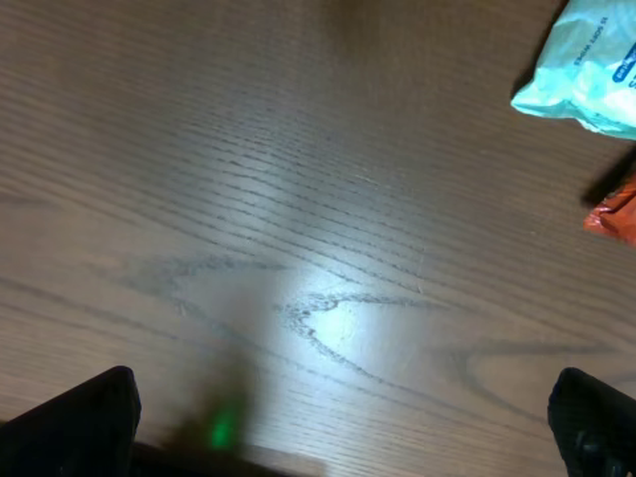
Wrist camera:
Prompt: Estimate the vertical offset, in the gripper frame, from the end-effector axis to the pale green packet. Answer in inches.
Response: 2.0 inches up

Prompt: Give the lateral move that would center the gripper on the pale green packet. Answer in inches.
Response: 5.0 inches right

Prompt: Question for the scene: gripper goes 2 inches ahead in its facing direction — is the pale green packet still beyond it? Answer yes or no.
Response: yes

